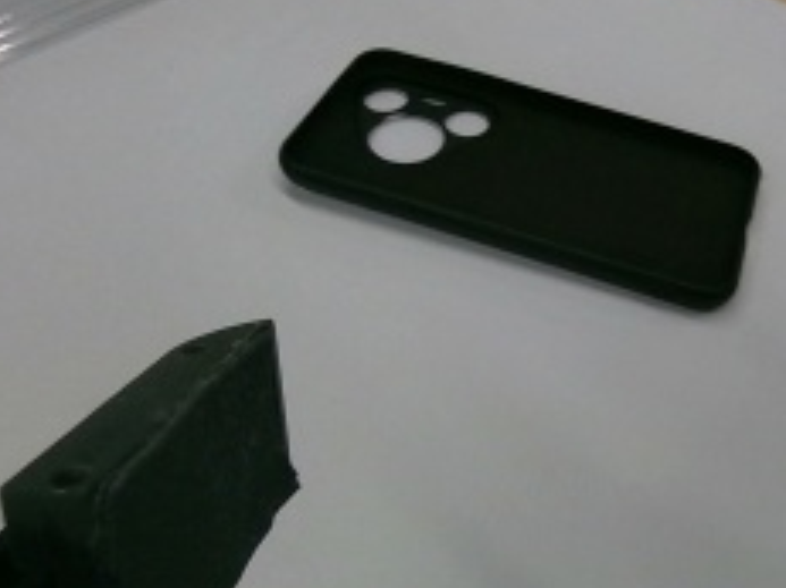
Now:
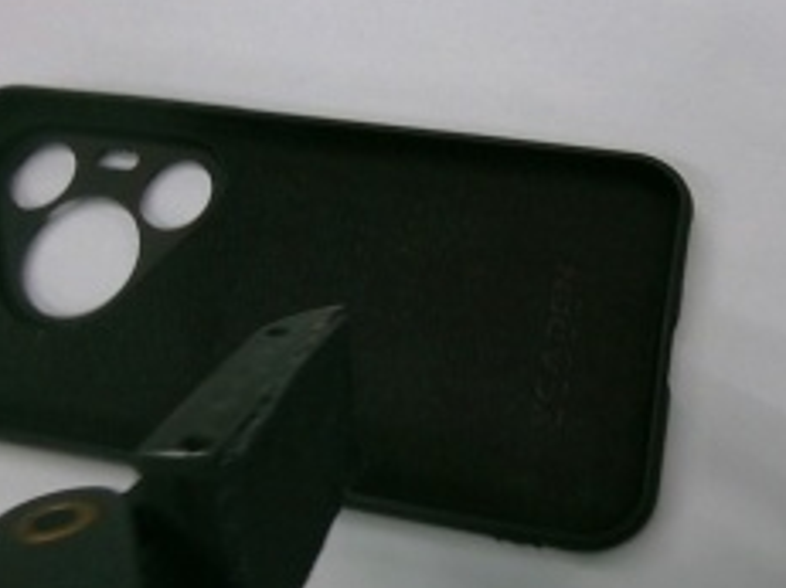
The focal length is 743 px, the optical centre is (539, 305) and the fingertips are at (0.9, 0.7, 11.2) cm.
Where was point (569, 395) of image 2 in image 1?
[688, 242]
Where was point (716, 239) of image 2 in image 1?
[771, 197]
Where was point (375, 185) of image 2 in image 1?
[587, 138]
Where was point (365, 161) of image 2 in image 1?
[582, 127]
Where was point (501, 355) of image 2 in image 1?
[652, 220]
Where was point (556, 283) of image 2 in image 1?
[685, 195]
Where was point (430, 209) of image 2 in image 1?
[617, 154]
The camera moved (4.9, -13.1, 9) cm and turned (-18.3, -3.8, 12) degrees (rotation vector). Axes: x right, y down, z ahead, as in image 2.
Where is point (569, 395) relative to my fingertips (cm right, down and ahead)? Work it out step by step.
Same point in image 1: (688, 242)
Lens distortion: small
Corrected for the turn = (688, 242) rotated by (18.3, 3.8, -12) degrees = (711, -54)
Shift in y = -54 - 395 = -449 px
Pixels from centre = -54 - 305 = -359 px
Depth = (focal length × move down - pixels from centre × move ahead) / shift = (743 × (-13.1) - (-359) × 9) / (-449) = (-9733.3 - (-3231)) / (-449) = -6502.3 / (-449) = 14.5 cm
Right of the camera = (x - centre x) × depth / focal length = (569 - 539) × 14.5 / 743 = 0.6 cm
Down from the camera = (y - centre y) × depth / focal length = (395 - 305) × 14.5 / 743 = 1.8 cm
From the fingertips = (right, down, depth) - fingertips = (0.6, 1.8, 14.5) - (0.9, 0.7, 11.2) = (-0.3, 1.1, 3.3) cm
Between the fingers? no
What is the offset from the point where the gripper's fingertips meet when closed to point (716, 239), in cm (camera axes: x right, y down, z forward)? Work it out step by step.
Same point in image 1: (771, 197)
Lens distortion: small
Corrected for the turn = (771, 197) rotated by (18.3, 3.8, -12) degrees = (799, -132)
Shift in y = -132 - 239 = -371 px
Pixels from centre = -132 - 305 = -437 px
Depth = (focal length × move down - pixels from centre × move ahead) / shift = (743 × (-13.1) - (-437) × 9) / (-371) = (-9733.3 - (-3933)) / (-371) = -5800.3 / (-371) = 15.6 cm
Right of the camera = (x - centre x) × depth / focal length = (716 - 539) × 15.6 / 743 = 3.7 cm
Down from the camera = (y - centre y) × depth / focal length = (239 - 305) × 15.6 / 743 = -1.4 cm
From the fingertips = (right, down, depth) - fingertips = (3.7, -1.4, 15.6) - (0.9, 0.7, 11.2) = (2.8, -2.1, 4.4) cm
Between the fingers? no
